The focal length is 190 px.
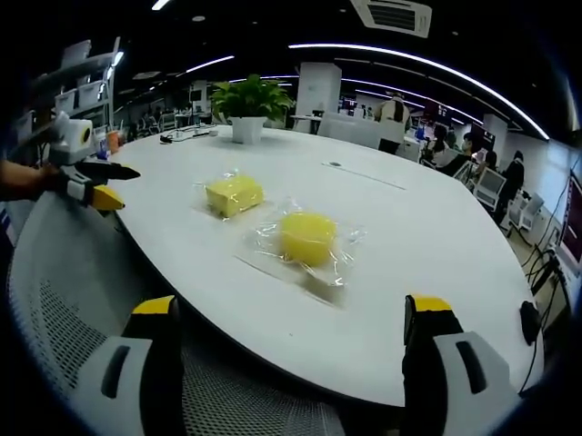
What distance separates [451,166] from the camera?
145.6 centimetres

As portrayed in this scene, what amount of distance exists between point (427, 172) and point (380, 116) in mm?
1910

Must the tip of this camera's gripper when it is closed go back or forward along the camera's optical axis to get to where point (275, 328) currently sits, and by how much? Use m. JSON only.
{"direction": "forward", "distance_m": 0.041}

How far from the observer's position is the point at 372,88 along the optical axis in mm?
4582

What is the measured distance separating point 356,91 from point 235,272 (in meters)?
6.353

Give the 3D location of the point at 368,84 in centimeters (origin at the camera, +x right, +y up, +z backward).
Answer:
(236.0, 407.2, -455.7)

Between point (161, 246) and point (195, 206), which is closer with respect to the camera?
point (161, 246)

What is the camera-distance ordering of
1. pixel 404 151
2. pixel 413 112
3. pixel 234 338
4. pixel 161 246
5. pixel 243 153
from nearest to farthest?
pixel 234 338
pixel 161 246
pixel 243 153
pixel 404 151
pixel 413 112

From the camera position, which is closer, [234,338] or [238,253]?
[234,338]

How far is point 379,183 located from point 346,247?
1.105 ft

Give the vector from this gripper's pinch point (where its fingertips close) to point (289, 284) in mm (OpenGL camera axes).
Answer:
(-15, -27, -90)

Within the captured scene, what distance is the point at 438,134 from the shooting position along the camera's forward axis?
76.15 inches

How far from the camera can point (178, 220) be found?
0.301m

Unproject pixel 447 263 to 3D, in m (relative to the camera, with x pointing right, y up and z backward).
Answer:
(0.279, -0.087, -0.252)

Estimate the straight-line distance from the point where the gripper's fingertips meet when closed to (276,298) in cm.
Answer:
8.6

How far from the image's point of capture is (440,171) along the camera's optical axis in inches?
62.28

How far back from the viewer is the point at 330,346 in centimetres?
15.3

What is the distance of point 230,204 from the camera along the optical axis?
12.31 inches

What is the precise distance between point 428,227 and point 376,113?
2.553 m

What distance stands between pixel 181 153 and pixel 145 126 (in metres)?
5.869

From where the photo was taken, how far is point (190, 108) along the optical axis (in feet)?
15.238

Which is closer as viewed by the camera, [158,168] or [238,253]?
[238,253]

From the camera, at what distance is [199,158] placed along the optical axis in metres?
0.604

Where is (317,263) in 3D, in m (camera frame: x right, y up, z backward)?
(0.033, -0.063, -0.242)

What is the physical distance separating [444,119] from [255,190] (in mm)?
3483

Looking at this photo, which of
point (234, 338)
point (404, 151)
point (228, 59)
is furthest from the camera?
point (228, 59)

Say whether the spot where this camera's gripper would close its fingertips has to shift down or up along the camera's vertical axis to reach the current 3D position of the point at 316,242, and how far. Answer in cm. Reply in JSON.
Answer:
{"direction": "up", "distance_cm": 2.3}
